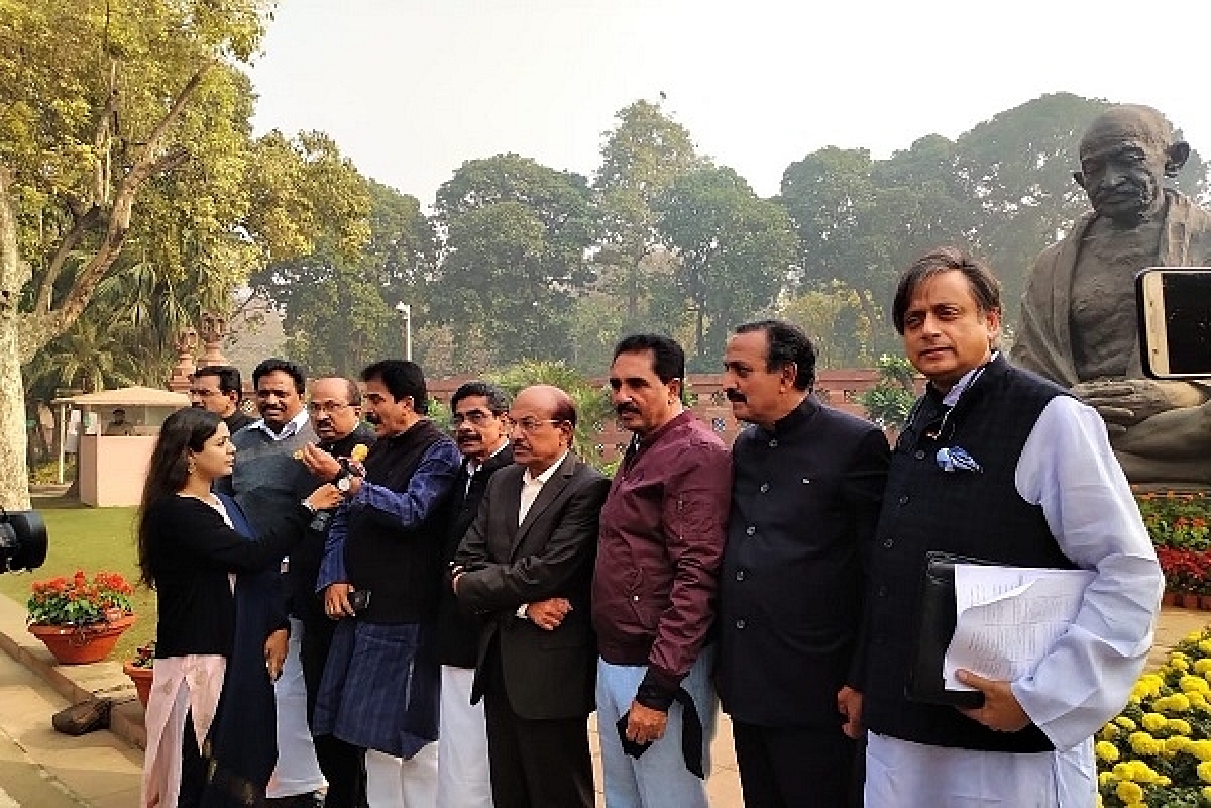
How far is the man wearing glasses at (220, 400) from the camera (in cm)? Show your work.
Opposite edges: (209, 365), (233, 435)
Physical size ≈ 32.5 cm
Apparent size = √((233 - 209)² + (435 - 365)²) = 74 px
Focal length ≈ 1010 px
Distance = focal length · physical size / apparent size = 1010 · 32.5 / 74 = 443.6 cm
